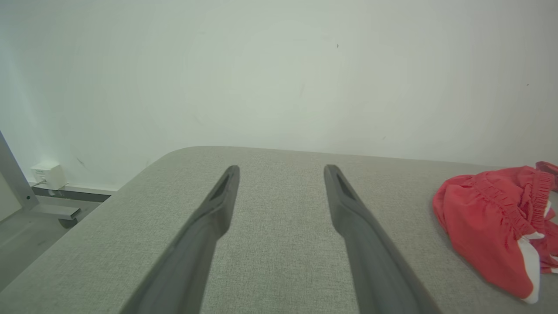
Is it the spot at pixel (145,70) or the spot at pixel (272,199) that's farther from the camera? The spot at pixel (145,70).
Point to the white wall box, then give the depth in centimeters. (47,174), 76cm
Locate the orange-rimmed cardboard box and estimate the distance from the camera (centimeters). No orange-rimmed cardboard box in this image.
Is the spot at pixel (157,137) less than 40cm out from the lens? No.
